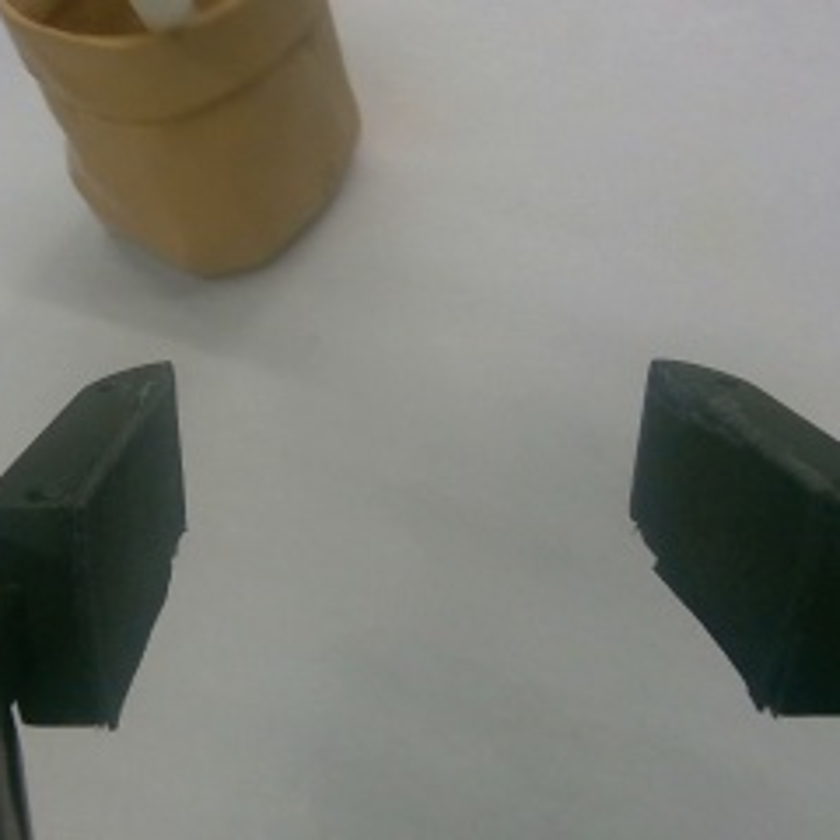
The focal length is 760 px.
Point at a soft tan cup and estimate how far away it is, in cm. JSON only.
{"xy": [204, 110], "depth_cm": 17.1}
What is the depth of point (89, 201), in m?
0.22
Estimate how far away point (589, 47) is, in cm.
27.0
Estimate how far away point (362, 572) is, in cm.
17.6
